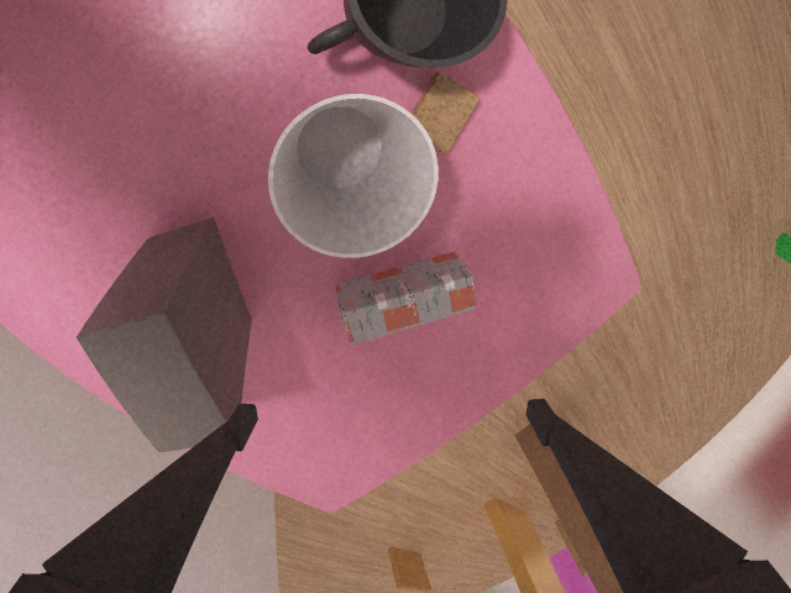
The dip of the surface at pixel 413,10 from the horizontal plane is 0 deg.
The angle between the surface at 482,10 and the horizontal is 87 deg.
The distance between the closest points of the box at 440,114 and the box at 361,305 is 0.097 m.
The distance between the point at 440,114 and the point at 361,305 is 0.168 m.
